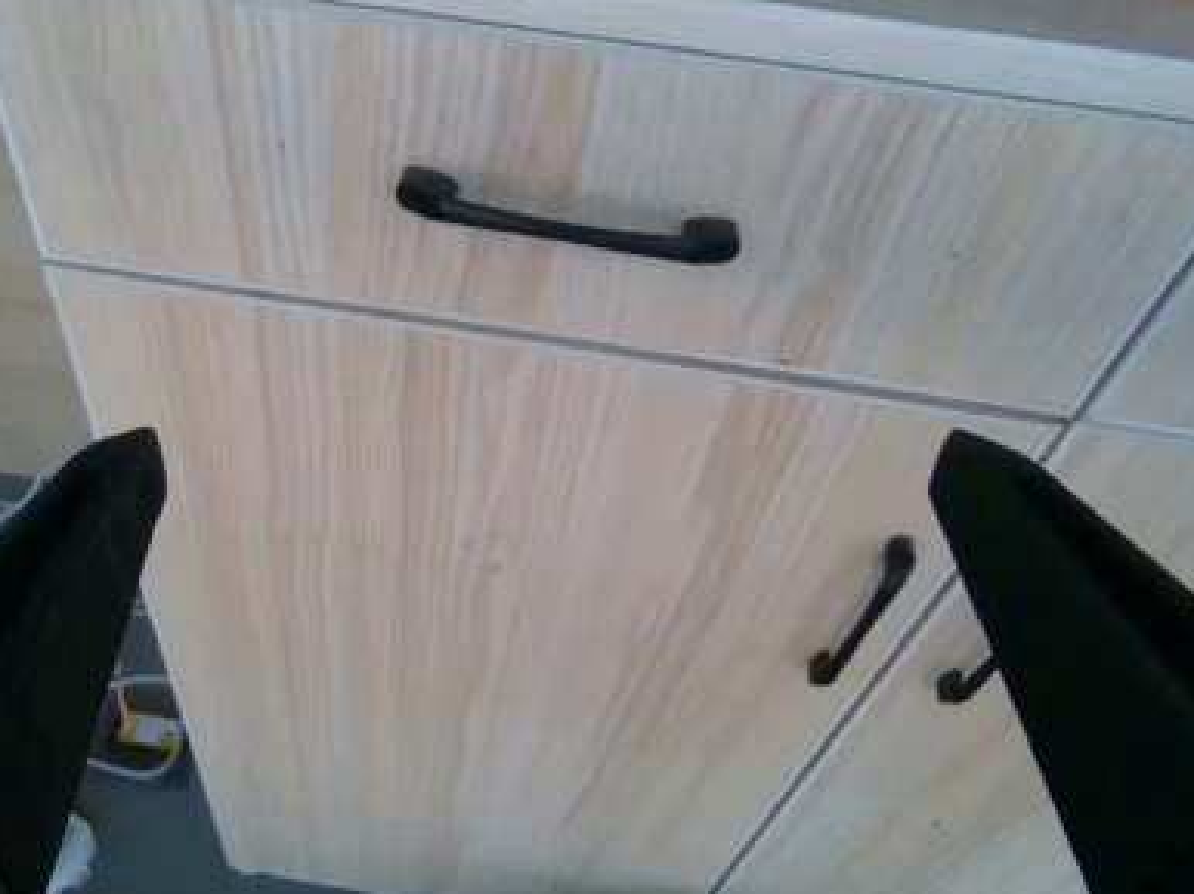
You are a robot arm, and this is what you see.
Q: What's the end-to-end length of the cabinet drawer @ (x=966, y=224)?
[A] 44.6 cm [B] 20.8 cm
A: [A] 44.6 cm
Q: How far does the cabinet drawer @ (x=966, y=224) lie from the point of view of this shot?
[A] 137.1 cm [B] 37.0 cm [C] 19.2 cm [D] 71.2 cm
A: [B] 37.0 cm
